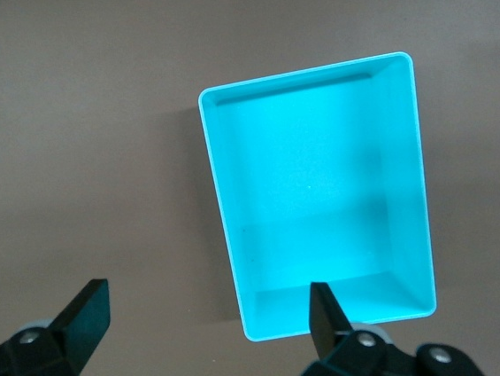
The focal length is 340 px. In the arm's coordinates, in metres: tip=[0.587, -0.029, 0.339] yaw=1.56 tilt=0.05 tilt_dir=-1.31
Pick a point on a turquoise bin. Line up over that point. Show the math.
Turquoise bin: at (314, 149)
Spot straight below the gripper: (237, 174)
Offset right in the picture: about 0.112 m
Offset up in the picture: about 0.036 m
Picture right, in the arm's axes = (cos(yaw), sin(yaw)) = (cos(1.56), sin(1.56)) = (0.011, 1.000)
Picture up, in the arm's axes = (-sin(yaw), cos(yaw)) = (-1.000, 0.011)
Move = offset right * picture right + offset up * picture up = 0.112 * (0.011, 1.000) + 0.036 * (-1.000, 0.011) = (-0.035, 0.112) m
Target = tip + move = (0.587, -0.029) + (-0.035, 0.112) = (0.552, 0.083) m
Length of the move = sqrt((-0.035)^2 + 0.112^2) = 0.117 m
Lined up to begin with (within 0.02 m)? 0.117 >= 0.02, so no
